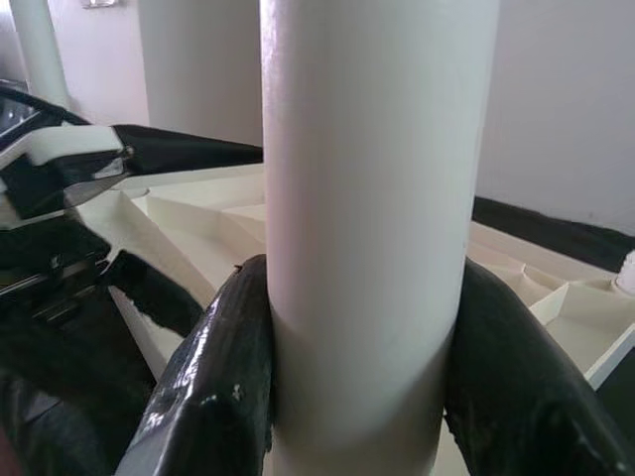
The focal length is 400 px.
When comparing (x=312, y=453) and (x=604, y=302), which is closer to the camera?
(x=312, y=453)

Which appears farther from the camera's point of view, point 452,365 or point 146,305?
point 146,305

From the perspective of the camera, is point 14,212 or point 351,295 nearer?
point 351,295

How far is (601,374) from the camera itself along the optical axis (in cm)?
24.0

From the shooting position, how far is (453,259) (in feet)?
0.21

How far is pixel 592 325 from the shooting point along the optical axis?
293 mm

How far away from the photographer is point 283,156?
0.06 m

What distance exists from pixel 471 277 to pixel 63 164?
17.2cm

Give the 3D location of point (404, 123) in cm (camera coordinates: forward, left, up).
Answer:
(5.6, -1.2, 1.6)

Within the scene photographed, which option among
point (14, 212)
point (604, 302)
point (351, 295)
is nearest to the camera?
point (351, 295)

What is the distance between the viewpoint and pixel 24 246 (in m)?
0.18

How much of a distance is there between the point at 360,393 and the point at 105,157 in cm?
17.2

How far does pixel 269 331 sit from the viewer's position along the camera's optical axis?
0.226ft

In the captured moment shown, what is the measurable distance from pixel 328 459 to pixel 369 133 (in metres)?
0.06

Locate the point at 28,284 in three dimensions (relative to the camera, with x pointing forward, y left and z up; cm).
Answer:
(18.3, 13.3, -2.3)

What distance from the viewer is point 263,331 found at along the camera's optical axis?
6.7 centimetres

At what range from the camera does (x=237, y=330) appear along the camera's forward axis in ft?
0.21

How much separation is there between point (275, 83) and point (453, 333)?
51 mm

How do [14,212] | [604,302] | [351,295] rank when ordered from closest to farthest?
[351,295] → [14,212] → [604,302]

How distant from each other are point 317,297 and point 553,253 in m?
0.38

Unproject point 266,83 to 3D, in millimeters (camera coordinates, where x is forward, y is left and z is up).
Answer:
(64, 8, 24)

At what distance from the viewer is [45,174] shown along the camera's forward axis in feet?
0.55

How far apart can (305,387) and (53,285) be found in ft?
0.60
